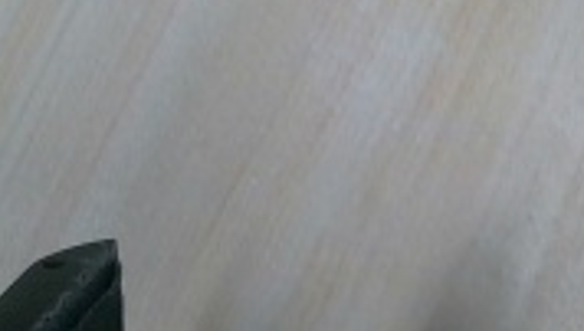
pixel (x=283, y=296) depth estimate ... 12.8 centimetres
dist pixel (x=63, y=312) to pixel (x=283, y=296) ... 5.7 centimetres
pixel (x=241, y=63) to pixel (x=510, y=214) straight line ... 5.8 centimetres
